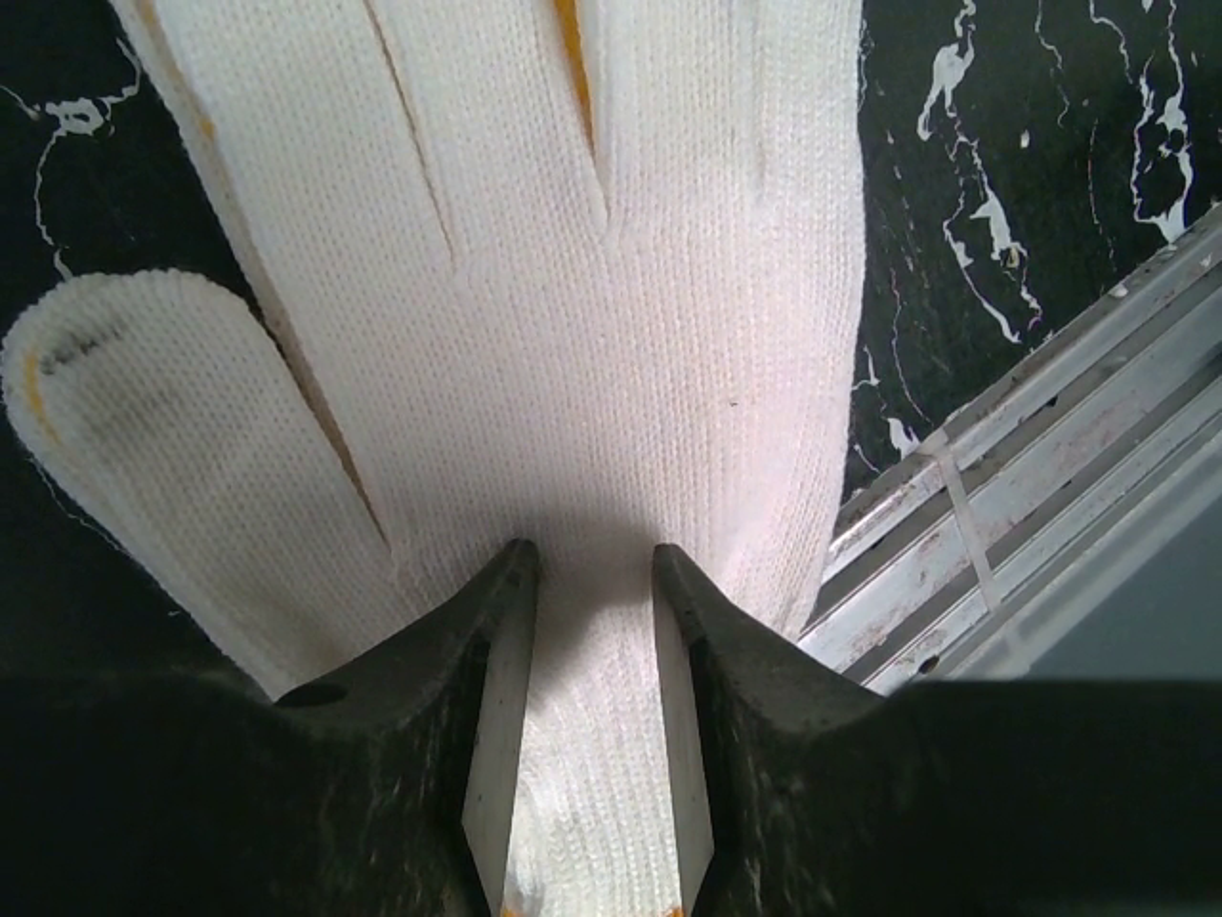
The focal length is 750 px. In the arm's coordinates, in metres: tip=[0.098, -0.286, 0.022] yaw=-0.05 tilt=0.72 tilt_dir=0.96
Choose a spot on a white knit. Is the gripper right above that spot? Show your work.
White knit: at (569, 339)
Where the gripper would land: (592, 559)
Offset right in the picture ≈ -0.005 m
Offset up in the picture ≈ 0.044 m
Picture right, in the arm's axes = (cos(yaw), sin(yaw)) = (cos(-0.05), sin(-0.05)) = (0.999, -0.050)
Picture up, in the arm's axes = (-sin(yaw), cos(yaw)) = (0.050, 0.999)
Move = offset right × picture right + offset up × picture up = -0.005 × (0.999, -0.050) + 0.044 × (0.050, 0.999) = (-0.003, 0.044) m
Target = tip + move = (0.098, -0.286) + (-0.003, 0.044) = (0.095, -0.242) m
Length of the move = √((-0.003)² + 0.044²) = 0.044 m
Lined up (within 0.02 m)? 0.044 ≥ 0.02, so no
